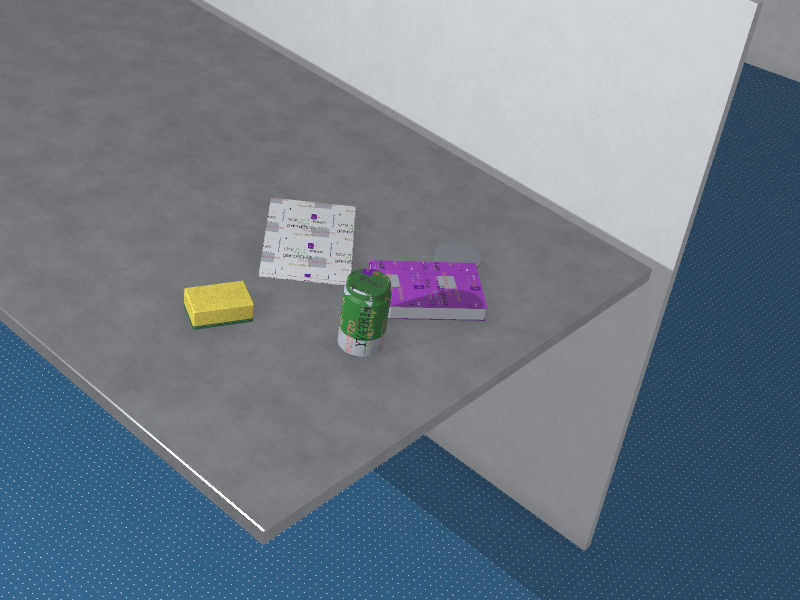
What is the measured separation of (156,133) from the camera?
2.50 m

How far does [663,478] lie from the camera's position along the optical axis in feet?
10.20

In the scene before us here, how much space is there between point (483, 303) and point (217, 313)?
0.44 metres

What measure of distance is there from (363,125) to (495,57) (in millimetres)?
309

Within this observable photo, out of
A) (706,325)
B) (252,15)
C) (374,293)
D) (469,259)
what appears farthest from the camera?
(706,325)

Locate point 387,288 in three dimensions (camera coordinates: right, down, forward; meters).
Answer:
(-0.019, -0.018, 1.993)

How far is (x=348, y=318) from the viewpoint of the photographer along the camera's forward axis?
6.605 ft

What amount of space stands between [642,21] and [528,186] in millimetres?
453

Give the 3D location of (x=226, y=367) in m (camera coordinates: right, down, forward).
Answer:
(-0.269, 0.105, 1.998)

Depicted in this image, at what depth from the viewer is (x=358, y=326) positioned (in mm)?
2011

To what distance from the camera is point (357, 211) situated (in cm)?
237.8

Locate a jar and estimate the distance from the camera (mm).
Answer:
(364, 312), 1993 mm

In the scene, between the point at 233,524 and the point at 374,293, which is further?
the point at 233,524

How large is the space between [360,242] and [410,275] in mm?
149

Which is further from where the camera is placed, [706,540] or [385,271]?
[706,540]

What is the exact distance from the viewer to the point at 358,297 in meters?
1.98

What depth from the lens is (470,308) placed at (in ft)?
7.05

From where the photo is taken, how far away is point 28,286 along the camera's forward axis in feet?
6.87
